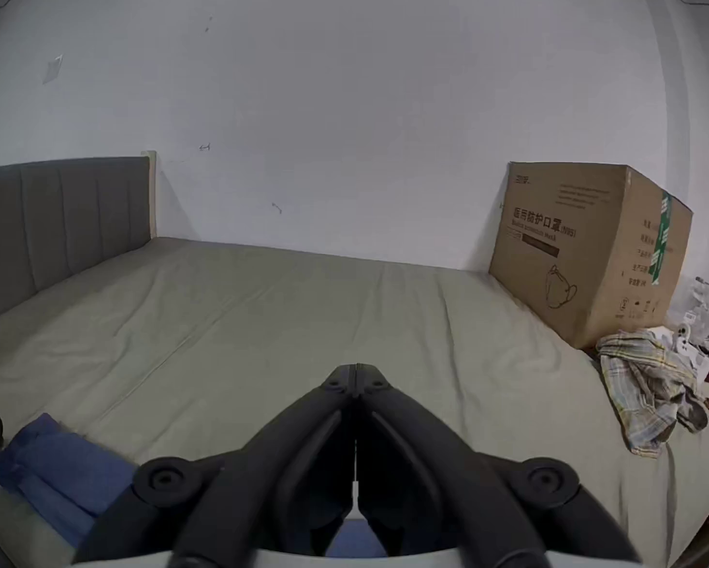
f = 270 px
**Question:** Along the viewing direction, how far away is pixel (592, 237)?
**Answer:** Pixel (592, 237) sits about 54 centimeters away.

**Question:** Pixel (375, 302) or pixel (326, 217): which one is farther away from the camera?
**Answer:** Pixel (326, 217), I'd say.

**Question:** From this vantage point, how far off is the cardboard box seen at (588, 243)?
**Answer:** Looks like 56 centimeters.

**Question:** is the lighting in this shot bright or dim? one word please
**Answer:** dim

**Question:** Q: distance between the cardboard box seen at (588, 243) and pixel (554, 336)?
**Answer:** Somewhere around 27 centimeters.

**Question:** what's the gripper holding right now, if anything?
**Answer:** nothing that i can see

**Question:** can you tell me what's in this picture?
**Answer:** a black gripper is held over a bed with a pale greenish sheet, with blue fabric on the left and a cardboard box and some crumpled plaid cloth on the right, against a plain wall.

